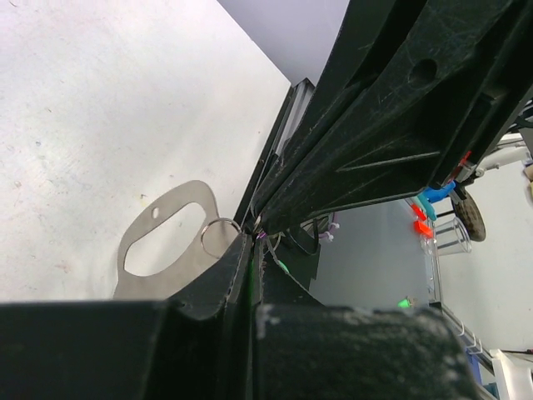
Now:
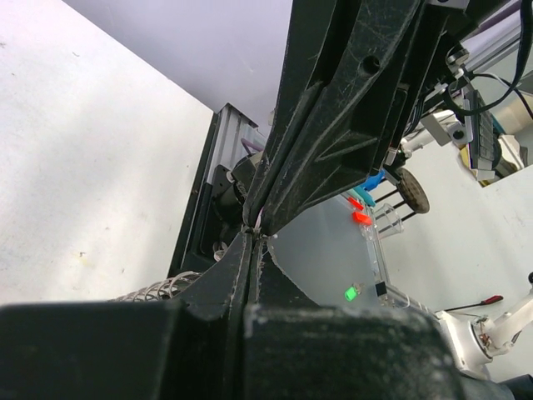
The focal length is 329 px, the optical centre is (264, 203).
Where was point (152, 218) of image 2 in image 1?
[217, 177]
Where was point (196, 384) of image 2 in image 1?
on the gripper
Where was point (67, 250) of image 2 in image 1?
[129, 188]
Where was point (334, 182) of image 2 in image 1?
moved
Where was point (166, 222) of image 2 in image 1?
[230, 184]
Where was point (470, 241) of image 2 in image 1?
[525, 281]
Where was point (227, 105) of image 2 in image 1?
[305, 80]
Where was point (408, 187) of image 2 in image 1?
[466, 210]
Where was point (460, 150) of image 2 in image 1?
[530, 182]
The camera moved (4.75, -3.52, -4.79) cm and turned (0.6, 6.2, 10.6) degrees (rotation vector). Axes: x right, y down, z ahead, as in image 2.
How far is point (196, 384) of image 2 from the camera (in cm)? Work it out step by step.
Same point in image 1: it moves with the camera, so can't triangulate
Depth ≈ 4.9 cm
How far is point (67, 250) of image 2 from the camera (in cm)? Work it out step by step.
Same point in image 1: (129, 188)
Lens distortion: small
Corrected for the turn = (129, 188) rotated by (-0.6, -6.2, -10.6) degrees = (85, 221)
Parallax in y = 221 - 250 = -29 px
Pixels from centre = 221 - 203 = 18 px
Depth = (focal length × move down - pixels from centre × move ahead) / parallax = (329 × (-3.52) - 18 × (-4.79)) / (-29) = (-1158.08 - (-86.22)) / (-29) = -1071.86 / (-29) = 37.0 cm
